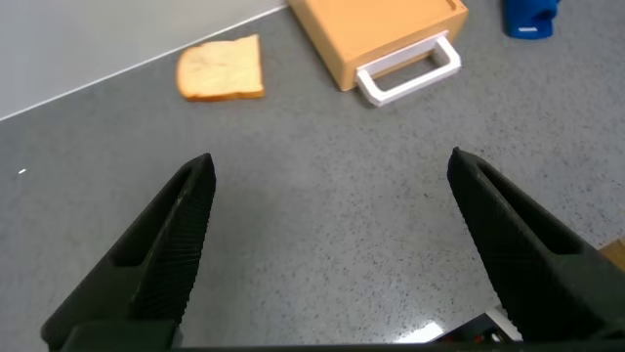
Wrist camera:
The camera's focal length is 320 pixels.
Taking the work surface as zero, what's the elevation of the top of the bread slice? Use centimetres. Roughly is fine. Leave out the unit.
2
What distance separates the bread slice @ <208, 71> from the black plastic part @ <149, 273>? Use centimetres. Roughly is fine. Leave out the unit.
47
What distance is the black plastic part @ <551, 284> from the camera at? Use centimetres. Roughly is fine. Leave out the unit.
7
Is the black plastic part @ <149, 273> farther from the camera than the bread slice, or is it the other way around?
bread slice
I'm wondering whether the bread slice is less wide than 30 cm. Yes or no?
Yes.
